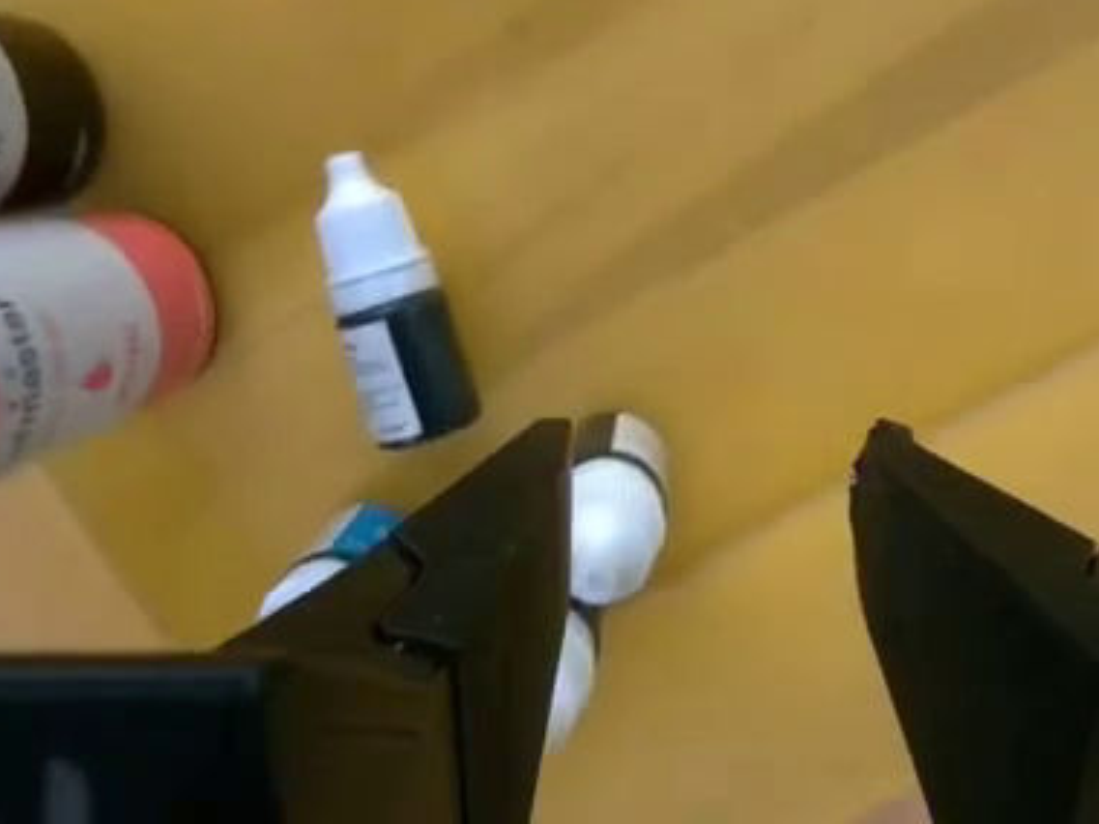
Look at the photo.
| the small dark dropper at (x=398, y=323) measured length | 2.0 inches |
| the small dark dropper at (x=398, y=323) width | 0.8 inches |
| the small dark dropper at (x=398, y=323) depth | 6.3 inches |
